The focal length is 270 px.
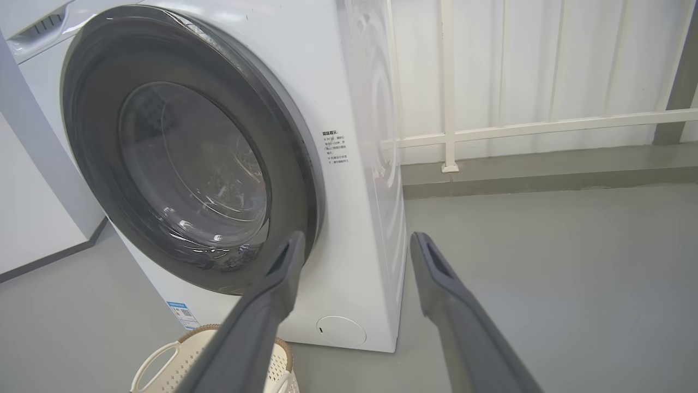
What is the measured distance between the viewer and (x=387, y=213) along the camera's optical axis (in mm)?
491

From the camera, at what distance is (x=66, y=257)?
1.248 meters

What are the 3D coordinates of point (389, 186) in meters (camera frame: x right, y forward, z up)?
(0.080, 0.526, 0.017)

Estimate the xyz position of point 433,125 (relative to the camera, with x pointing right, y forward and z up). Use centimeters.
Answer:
(33.0, 104.2, 27.4)

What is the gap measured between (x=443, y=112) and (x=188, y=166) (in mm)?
883

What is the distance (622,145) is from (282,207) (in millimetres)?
1342

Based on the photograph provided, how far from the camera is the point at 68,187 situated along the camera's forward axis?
1279 millimetres

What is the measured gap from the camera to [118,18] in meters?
0.302

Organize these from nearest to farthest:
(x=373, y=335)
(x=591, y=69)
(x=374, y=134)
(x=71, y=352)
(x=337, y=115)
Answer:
1. (x=337, y=115)
2. (x=374, y=134)
3. (x=373, y=335)
4. (x=71, y=352)
5. (x=591, y=69)

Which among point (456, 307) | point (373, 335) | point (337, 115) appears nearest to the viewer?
point (456, 307)

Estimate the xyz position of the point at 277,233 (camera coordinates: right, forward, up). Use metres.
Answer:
(-0.109, 0.403, -0.058)

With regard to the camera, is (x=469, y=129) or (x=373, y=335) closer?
(x=373, y=335)

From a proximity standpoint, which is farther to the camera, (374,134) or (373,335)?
(373,335)

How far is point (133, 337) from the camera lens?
71.8cm

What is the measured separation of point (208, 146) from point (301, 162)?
0.209 meters

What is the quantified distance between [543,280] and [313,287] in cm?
56.9

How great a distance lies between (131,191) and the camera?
0.483 m

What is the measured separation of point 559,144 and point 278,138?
1183 millimetres

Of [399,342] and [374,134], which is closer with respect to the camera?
[374,134]

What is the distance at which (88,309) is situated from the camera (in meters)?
0.858

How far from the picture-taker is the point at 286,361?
0.453 m

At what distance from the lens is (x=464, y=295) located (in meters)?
0.070

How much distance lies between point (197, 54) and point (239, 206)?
9.96 inches
